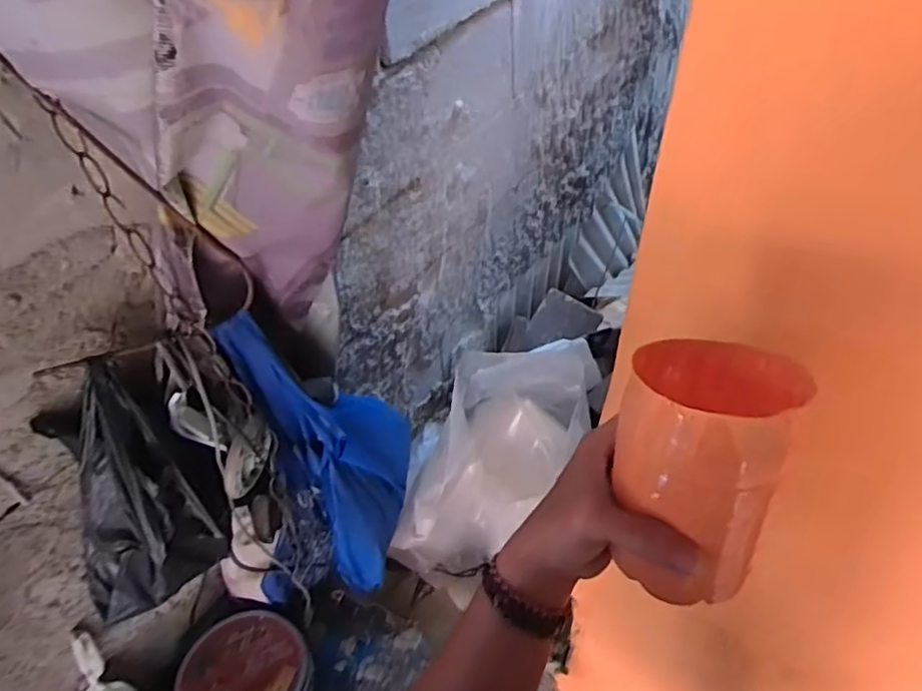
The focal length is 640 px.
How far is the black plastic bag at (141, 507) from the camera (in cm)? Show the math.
Endpoints: (106, 360), (131, 617)
Physical span ≈ 29.5 cm
Span in the image = √((131 − 106)² + (617 − 360)²) = 258 px
Depth = focal length × physical span / span in the image = 640 × 29.5 / 258 = 73.2 cm
